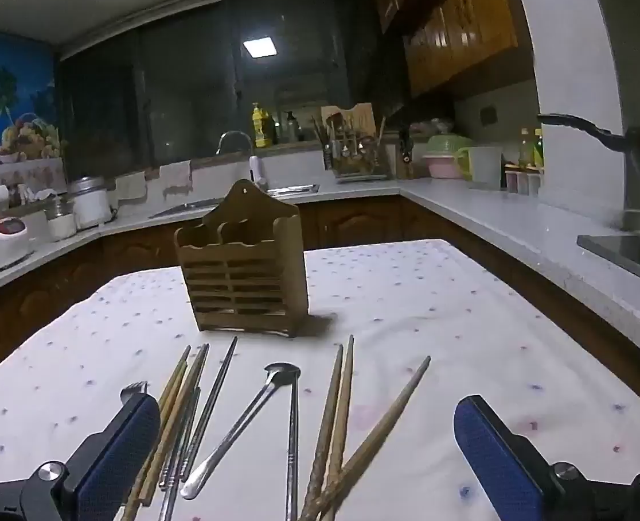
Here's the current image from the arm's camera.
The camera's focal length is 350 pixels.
* **distance camera to the surface at (139, 264):** 1.52 m
* **distance camera to the surface at (480, 78):** 1.24 m
* **distance camera to the surface at (11, 386):** 0.31 m
* **distance camera to the surface at (100, 193):** 1.71 m
* **distance camera to the surface at (409, 396):** 0.27 m
* **distance camera to the surface at (61, 55):** 1.78 m
* **distance from camera to the surface at (90, 34):** 1.75 m
